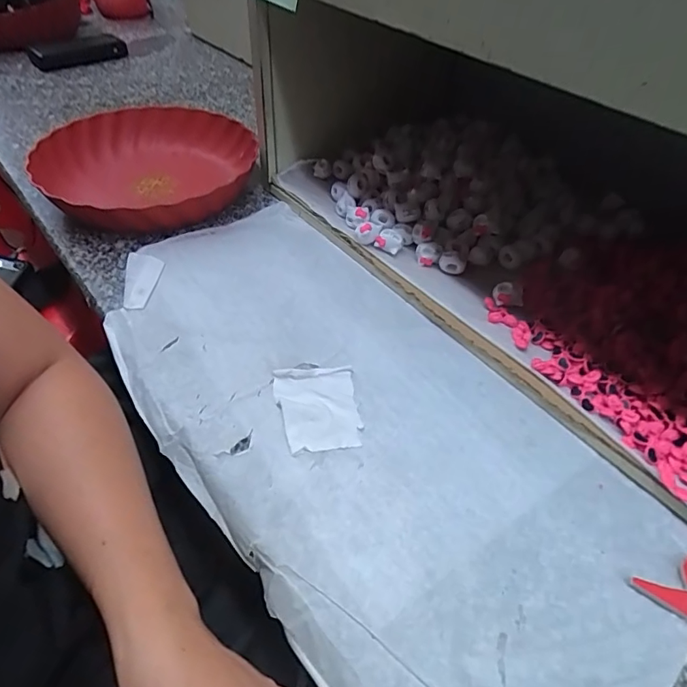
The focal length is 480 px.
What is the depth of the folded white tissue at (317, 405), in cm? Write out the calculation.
Edges: (277, 404), (357, 405)
Real size ≈ 6.1 cm
Size in pixels = sqrt((357 - 277)^2 + (405 - 404)^2) = 80 px
Distance = focal length * real size / size in pixels = 480 * 6.1 / 80 = 36.6 cm
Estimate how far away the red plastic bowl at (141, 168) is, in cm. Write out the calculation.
Edges: (26, 160), (256, 160)
Real size ≈ 26.6 cm
Size in pixels = 256 - 26 = 230 px
Distance = focal length * real size / size in pixels = 480 * 26.6 / 230 = 55.5 cm
